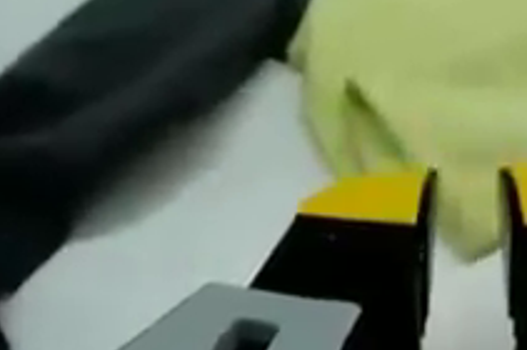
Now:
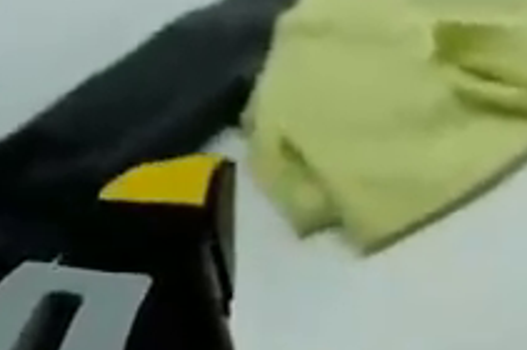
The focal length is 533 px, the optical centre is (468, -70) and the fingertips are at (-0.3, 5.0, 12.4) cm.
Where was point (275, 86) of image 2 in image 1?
[337, 2]
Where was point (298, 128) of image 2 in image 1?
[368, 64]
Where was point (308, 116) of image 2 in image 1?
[382, 45]
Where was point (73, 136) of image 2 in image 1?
[71, 82]
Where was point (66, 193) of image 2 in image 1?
[54, 164]
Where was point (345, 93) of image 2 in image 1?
[435, 9]
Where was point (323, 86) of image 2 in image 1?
[401, 0]
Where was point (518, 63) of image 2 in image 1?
out of view
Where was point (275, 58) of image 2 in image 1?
out of view
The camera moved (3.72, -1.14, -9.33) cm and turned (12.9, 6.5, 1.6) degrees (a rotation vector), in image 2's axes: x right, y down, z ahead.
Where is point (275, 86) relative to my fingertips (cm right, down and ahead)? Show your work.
In image 1: (337, 2)
Lens distortion: too large to triangulate
Depth ≈ 31.7 cm
Right of the camera ≈ -12.4 cm
Down from the camera ≈ 10.0 cm
From the fingertips = (right, down, depth) − fingertips = (-12.4, 10.0, 31.7) − (-0.3, 5.0, 12.4) = (-12.1, 5.0, 19.3) cm
Between the fingers? no
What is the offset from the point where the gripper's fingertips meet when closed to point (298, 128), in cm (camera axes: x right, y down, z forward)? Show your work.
In image 1: (368, 64)
Lens distortion: too large to triangulate
Depth ≈ 29.3 cm
Right of the camera ≈ -10.2 cm
Down from the camera ≈ 11.9 cm
From the fingertips = (right, down, depth) − fingertips = (-10.2, 11.9, 29.3) − (-0.3, 5.0, 12.4) = (-9.9, 6.9, 16.9) cm
Between the fingers? no
